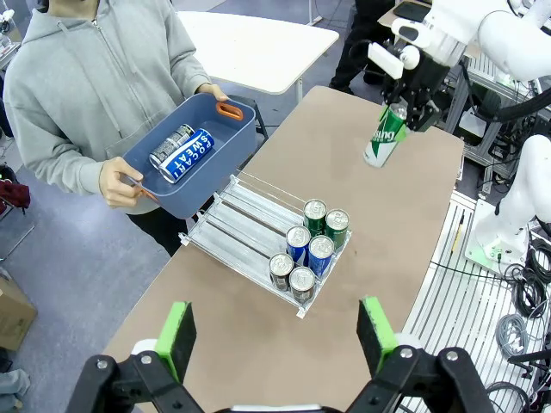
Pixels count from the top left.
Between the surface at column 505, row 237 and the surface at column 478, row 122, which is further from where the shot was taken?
The surface at column 478, row 122.
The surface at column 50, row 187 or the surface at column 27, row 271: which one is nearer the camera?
The surface at column 27, row 271.
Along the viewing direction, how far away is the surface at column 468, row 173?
6.2ft.
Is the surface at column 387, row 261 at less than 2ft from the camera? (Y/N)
N.
